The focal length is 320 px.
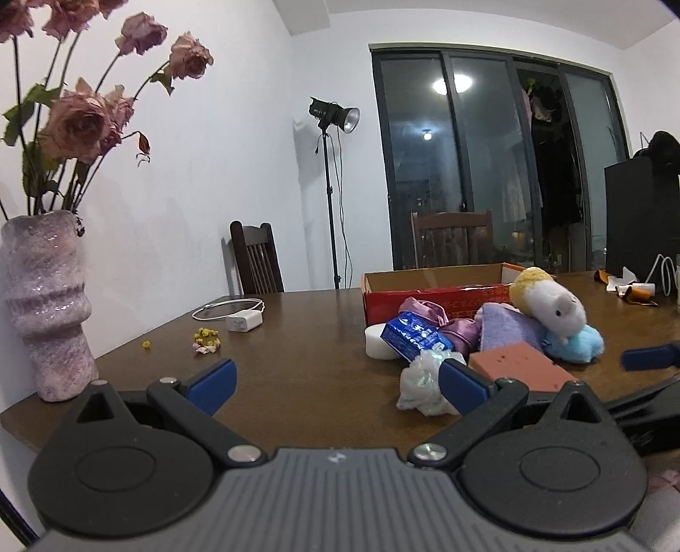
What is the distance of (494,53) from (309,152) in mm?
1761

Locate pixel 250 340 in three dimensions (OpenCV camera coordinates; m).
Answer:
(-0.147, 0.095, 0.513)

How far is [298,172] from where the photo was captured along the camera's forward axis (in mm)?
2121

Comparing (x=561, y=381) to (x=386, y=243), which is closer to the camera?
(x=561, y=381)

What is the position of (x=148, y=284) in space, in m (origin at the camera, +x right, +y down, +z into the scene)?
(-0.424, 0.001, 0.623)

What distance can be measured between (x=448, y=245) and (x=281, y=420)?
54.47 inches

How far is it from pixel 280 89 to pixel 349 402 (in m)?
1.96

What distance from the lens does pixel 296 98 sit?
6.700 feet

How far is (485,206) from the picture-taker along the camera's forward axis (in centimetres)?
215.6

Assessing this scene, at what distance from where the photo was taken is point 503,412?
0.240 ft

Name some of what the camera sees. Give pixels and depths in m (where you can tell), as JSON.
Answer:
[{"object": "bumpy pink vase", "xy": [47, 306]}, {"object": "dark wooden chair", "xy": [255, 257]}, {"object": "brown wooden desk", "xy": [315, 340], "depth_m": 0.490}, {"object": "white charger", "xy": [245, 321], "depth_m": 0.555}, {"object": "stand", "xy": [329, 191], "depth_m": 1.964}]

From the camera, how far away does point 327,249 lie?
2198 mm

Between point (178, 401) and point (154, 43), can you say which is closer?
point (178, 401)

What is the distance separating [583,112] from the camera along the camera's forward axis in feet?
5.94

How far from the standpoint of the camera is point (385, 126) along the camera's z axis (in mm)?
2093

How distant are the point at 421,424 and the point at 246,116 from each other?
1.37m

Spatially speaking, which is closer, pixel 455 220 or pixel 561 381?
pixel 561 381

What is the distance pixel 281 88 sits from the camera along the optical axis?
1719mm
